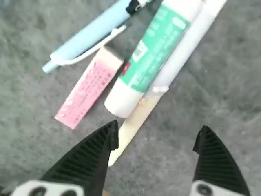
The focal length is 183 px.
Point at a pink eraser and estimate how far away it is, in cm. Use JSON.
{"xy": [87, 92], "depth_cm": 12.1}
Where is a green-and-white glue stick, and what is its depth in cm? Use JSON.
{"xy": [148, 57], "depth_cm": 11.0}
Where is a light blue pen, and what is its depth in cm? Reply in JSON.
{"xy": [90, 39], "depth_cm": 11.8}
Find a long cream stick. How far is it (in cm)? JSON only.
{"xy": [191, 36], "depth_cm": 11.1}
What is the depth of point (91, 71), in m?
0.116
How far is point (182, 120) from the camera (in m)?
0.144
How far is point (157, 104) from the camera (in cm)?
13.9
